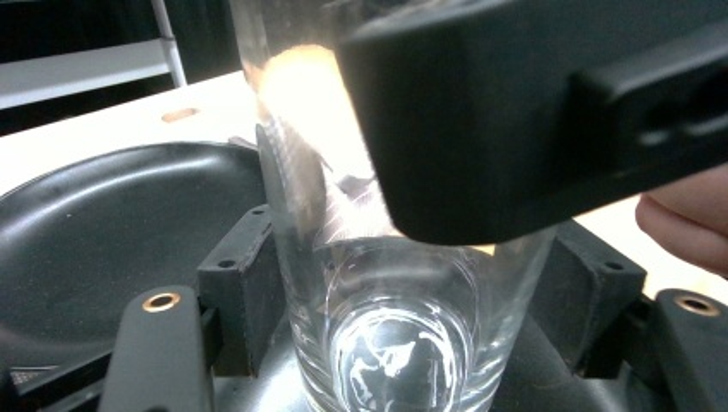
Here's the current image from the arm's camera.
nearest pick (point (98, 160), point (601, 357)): point (601, 357)
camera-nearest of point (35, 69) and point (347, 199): point (347, 199)
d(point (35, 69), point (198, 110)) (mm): 1434
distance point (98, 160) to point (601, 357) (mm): 350
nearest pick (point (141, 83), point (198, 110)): point (198, 110)
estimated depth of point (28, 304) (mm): 206
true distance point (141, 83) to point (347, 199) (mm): 2264
